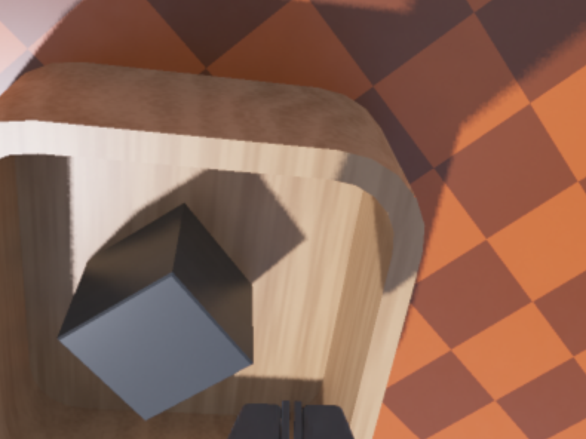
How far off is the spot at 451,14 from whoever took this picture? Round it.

Roughly 13 cm.

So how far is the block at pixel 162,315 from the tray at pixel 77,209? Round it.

Roughly 4 cm.

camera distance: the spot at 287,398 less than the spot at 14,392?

No.

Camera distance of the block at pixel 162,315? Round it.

Roughly 13 cm.

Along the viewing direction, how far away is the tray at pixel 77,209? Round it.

Roughly 15 cm.

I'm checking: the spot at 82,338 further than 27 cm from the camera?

No.

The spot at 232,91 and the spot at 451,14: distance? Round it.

Roughly 5 cm.

